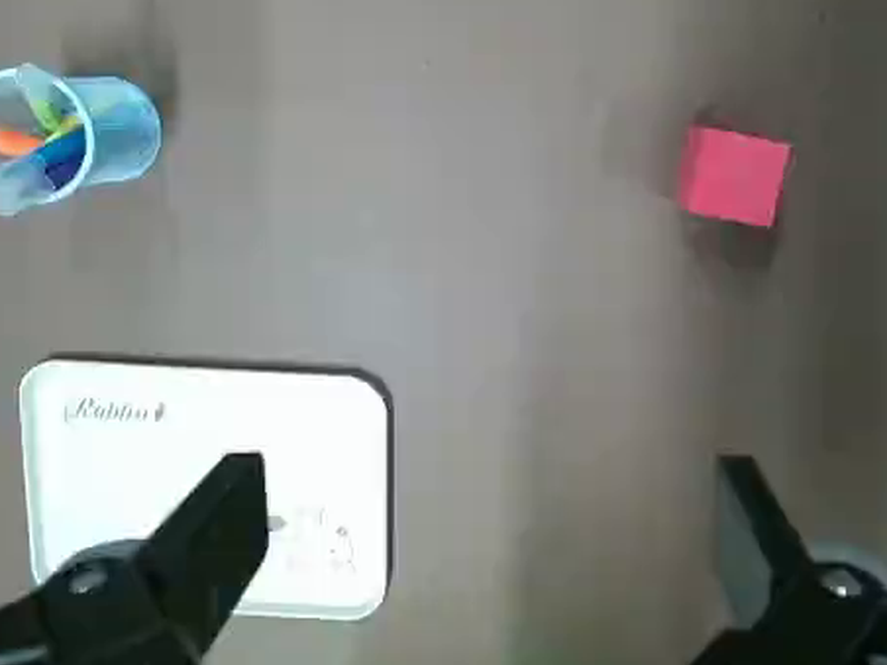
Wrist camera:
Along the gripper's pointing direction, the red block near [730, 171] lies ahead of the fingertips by 38.5 centimeters.
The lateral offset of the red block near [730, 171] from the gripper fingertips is 13.8 centimeters to the right.
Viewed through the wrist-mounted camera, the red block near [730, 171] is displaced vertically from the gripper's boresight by 3.7 centimeters up.
